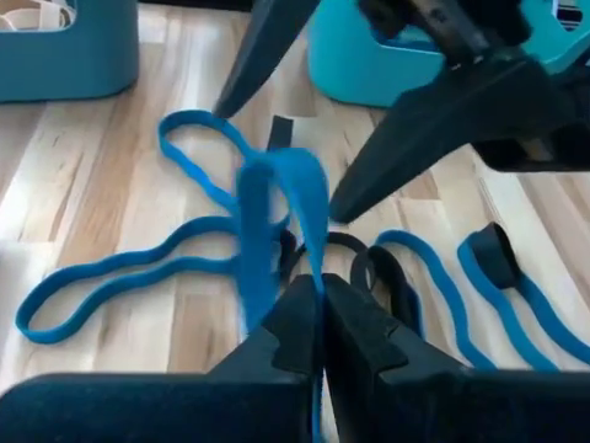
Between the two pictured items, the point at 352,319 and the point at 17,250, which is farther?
the point at 17,250

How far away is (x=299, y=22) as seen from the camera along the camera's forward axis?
4.40 inches

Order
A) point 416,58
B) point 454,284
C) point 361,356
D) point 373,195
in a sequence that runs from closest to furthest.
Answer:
point 361,356
point 373,195
point 454,284
point 416,58

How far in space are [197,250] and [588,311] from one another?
298 millimetres

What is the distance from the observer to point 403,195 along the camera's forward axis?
35.2cm

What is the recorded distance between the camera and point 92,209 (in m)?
0.295

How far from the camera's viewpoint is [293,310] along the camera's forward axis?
0.081 m

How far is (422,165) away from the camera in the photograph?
0.129 m

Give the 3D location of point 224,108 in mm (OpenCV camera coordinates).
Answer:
(-20, -32, 112)

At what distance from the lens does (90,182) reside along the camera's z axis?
1.017ft

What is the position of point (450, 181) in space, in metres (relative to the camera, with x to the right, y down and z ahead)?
(0.143, -0.037, 0.371)

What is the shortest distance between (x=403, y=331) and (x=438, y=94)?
100 millimetres

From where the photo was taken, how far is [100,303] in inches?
9.89

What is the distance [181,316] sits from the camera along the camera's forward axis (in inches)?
10.08

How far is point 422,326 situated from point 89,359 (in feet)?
0.697

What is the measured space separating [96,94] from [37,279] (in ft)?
0.613

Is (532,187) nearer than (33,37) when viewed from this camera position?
No
